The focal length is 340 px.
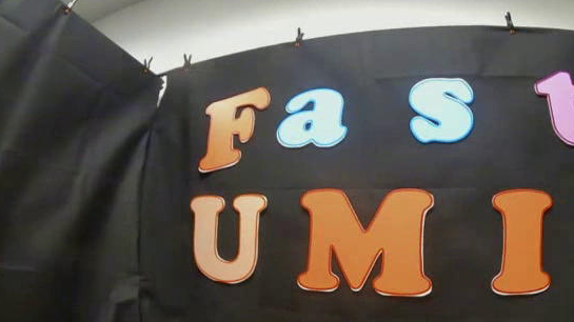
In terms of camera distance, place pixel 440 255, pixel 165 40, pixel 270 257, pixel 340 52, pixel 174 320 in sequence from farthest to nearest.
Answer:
1. pixel 165 40
2. pixel 340 52
3. pixel 174 320
4. pixel 270 257
5. pixel 440 255

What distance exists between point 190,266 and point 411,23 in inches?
63.59

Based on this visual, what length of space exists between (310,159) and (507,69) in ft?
2.552

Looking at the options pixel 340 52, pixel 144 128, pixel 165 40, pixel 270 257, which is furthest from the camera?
pixel 165 40

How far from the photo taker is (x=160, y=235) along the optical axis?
1.282 metres

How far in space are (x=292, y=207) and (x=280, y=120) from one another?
38.4 centimetres

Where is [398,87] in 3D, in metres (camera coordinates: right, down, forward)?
(0.364, -0.295, 1.111)

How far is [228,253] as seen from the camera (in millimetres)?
1093

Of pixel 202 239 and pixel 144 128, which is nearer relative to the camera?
pixel 202 239

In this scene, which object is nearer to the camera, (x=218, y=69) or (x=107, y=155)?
(x=107, y=155)

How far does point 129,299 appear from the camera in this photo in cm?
114.2

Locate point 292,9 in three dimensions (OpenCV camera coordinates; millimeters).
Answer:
(-20, -1026, 1877)

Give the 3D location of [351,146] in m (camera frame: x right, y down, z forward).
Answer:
(0.197, -0.053, 1.062)

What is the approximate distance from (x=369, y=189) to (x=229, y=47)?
53.33 inches

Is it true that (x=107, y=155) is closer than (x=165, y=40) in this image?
Yes

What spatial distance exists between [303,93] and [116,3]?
2.568 metres

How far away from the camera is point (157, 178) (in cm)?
140.5

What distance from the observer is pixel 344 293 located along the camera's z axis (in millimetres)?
860

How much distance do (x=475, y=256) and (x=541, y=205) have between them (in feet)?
0.836

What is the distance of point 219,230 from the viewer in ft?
3.758

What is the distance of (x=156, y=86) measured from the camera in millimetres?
1698

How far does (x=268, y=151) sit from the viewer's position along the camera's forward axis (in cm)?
119.9

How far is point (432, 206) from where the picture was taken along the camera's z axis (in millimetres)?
861
